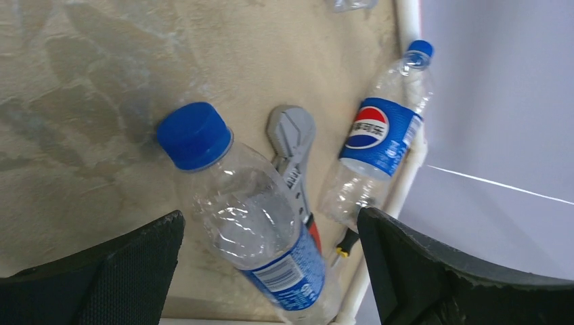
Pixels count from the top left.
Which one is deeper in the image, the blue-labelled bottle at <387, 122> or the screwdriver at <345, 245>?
The screwdriver.
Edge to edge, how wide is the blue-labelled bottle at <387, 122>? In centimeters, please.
About 6.4 centimeters.
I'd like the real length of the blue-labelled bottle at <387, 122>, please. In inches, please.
About 9.1 inches.
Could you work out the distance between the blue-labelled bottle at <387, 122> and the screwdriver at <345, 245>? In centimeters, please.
About 17.6 centimeters.
